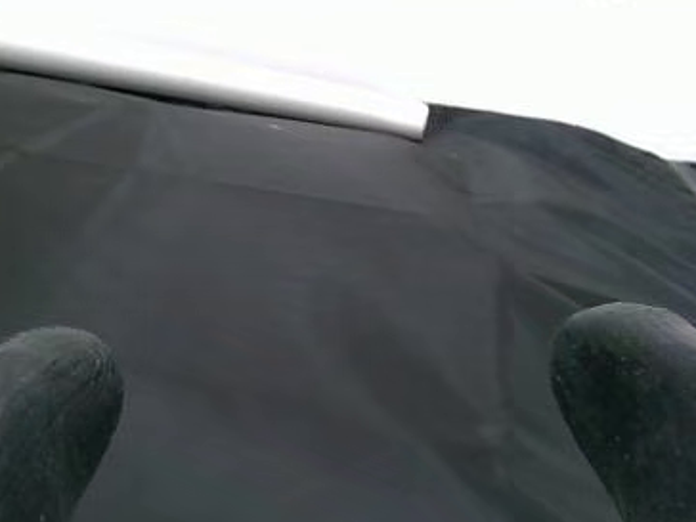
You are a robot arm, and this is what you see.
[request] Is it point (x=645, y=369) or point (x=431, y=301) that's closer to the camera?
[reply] Point (x=645, y=369)
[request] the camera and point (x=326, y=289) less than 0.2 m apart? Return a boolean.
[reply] False
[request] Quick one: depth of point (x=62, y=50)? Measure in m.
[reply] About 0.533 m
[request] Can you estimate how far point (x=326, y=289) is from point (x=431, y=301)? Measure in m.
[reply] About 0.039 m
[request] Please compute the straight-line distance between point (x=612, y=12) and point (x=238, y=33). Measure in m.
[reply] About 0.259 m
